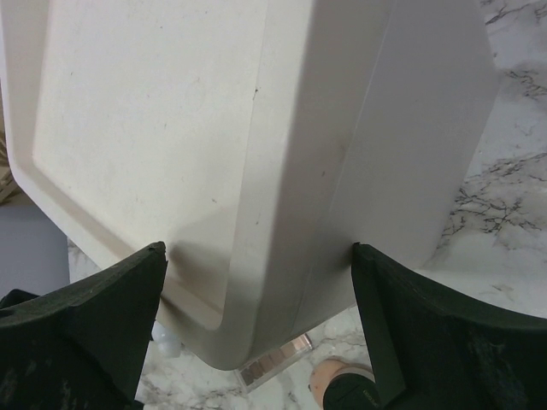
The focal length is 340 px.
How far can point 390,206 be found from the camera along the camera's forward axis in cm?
16.3

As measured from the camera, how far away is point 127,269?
11.0cm

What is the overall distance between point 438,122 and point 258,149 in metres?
0.123

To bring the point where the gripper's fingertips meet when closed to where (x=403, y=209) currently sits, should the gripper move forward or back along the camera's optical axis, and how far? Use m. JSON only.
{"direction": "forward", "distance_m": 0.034}

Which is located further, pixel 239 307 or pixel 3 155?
pixel 3 155

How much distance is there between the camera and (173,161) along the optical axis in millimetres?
159

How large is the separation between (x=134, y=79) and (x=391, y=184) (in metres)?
0.136

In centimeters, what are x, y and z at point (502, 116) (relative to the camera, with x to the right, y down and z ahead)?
(18.8, -7.6, 27.6)

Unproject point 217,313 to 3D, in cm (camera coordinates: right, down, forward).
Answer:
(-2.4, 4.3, 13.5)

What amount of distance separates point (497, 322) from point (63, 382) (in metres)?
0.089

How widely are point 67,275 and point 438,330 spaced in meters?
0.960

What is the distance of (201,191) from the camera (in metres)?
0.149

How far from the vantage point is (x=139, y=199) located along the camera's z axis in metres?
0.172

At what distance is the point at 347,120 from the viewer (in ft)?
0.345

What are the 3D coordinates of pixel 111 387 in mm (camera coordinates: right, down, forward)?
(-46, 50, 92)

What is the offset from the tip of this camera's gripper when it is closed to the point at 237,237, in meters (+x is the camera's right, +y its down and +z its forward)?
(-0.007, -0.010, -0.043)

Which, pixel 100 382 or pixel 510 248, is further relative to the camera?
pixel 510 248

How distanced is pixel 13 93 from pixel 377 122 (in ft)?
0.835

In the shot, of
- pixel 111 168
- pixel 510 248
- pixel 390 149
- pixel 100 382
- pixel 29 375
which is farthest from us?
pixel 510 248

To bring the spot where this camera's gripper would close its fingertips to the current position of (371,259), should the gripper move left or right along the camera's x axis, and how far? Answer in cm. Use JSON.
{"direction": "right", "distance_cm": 4.0}

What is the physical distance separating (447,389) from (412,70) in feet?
0.359

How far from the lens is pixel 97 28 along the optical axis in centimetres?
19.0

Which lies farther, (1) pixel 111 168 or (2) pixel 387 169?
(1) pixel 111 168

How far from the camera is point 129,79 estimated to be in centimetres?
17.1

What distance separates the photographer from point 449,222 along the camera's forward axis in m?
0.300

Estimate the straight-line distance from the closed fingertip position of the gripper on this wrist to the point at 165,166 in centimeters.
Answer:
6.2

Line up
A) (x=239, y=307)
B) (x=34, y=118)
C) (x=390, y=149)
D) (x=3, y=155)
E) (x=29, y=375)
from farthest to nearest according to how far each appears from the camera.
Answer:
(x=3, y=155)
(x=34, y=118)
(x=390, y=149)
(x=239, y=307)
(x=29, y=375)
